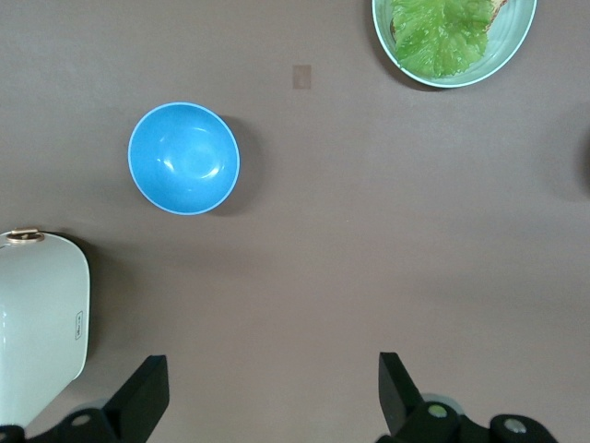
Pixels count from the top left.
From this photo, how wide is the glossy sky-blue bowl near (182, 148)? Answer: approx. 133 mm
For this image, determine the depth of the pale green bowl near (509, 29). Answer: approx. 435 mm
